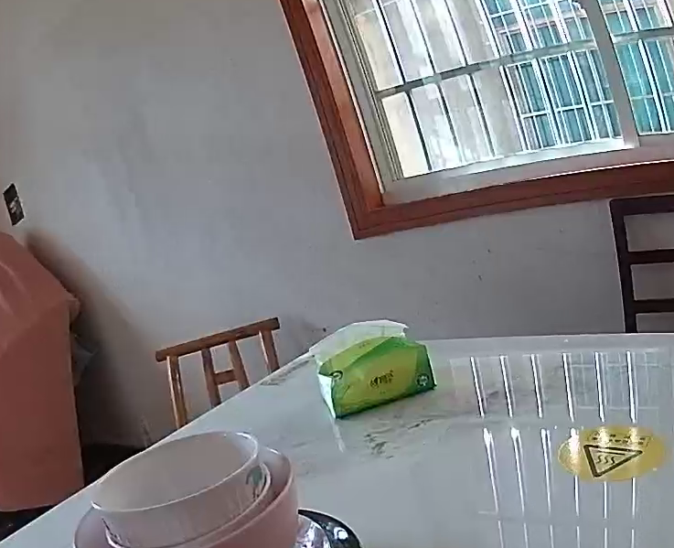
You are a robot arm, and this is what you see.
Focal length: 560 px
Where along the depth axis is the yellow warning sticker @ column 614, row 453, counting from the camera? Answer: About 0.43 m
Which is closer to where the photo was taken from, the point at column 623, row 531 or the point at column 31, row 26? Answer: The point at column 623, row 531
Estimate, in the real 3D scene, the distance from the yellow warning sticker @ column 614, row 453 to the point at column 568, row 325. Answer: About 0.91 m
I need to know: is the point at column 306, row 177 nearer the camera than the point at column 19, row 317 is? Yes or no? Answer: Yes
